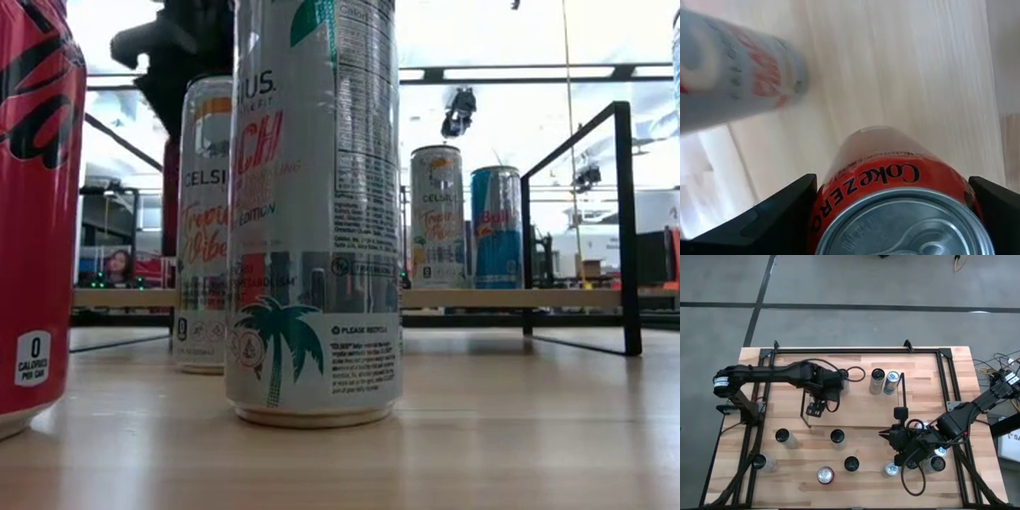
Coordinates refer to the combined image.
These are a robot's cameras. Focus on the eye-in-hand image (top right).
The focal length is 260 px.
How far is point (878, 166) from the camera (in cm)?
8.2
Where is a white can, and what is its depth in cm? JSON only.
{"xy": [700, 75], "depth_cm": 9.6}
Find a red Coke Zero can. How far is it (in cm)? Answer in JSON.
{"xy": [891, 195], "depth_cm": 7.4}
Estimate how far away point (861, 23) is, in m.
0.198
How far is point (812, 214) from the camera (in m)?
0.086
